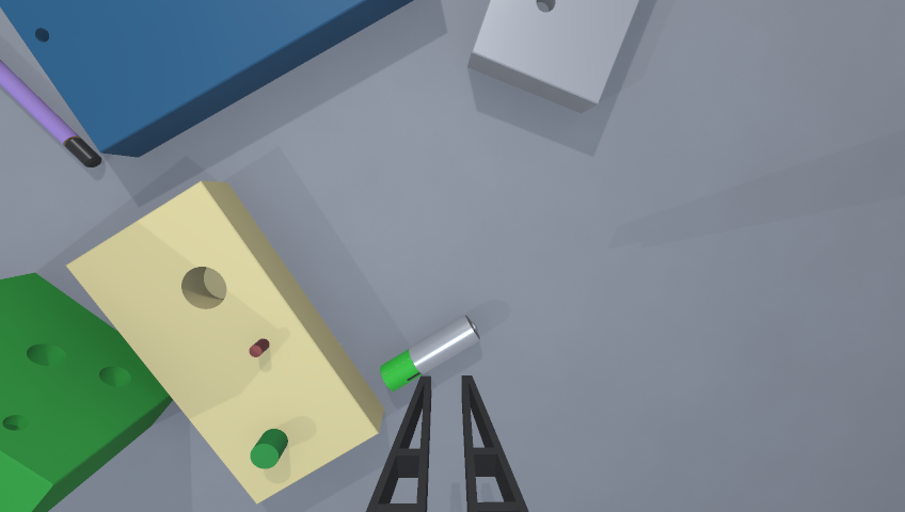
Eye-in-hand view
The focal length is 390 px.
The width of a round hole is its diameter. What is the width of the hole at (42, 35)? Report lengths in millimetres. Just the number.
5
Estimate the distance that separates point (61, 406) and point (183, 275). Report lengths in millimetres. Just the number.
61
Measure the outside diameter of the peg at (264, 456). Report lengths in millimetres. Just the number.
12
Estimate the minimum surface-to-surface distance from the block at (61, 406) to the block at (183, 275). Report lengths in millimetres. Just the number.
6
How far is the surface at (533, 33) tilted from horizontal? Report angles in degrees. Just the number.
0
